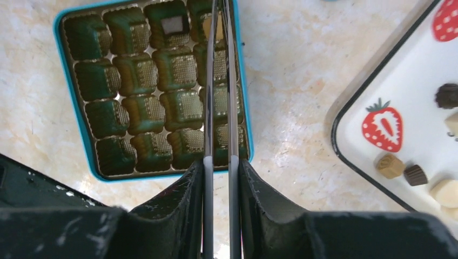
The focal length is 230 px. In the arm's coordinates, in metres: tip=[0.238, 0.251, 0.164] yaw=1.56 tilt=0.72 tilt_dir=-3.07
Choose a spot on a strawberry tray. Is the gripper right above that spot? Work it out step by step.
Strawberry tray: at (393, 135)
Spot straight below the gripper: (234, 129)
Gap right in the picture ≈ 0.192 m
Gap up in the picture ≈ -0.004 m
Picture right, in the arm's axes = (cos(yaw), sin(yaw)) = (cos(1.56), sin(1.56)) = (0.011, 1.000)
Picture up, in the arm's axes = (-sin(yaw), cos(yaw)) = (-1.000, 0.011)
Move = gap right × picture right + gap up × picture up = 0.192 × (0.011, 1.000) + (-0.004) × (-1.000, 0.011) = (0.006, 0.192) m
Goal = tip + move = (0.238, 0.251) + (0.006, 0.192) = (0.244, 0.443) m
Distance to move = √(0.006² + 0.192²) = 0.192 m
Lined up (within 0.02 m)? 0.192 ≥ 0.02, so no
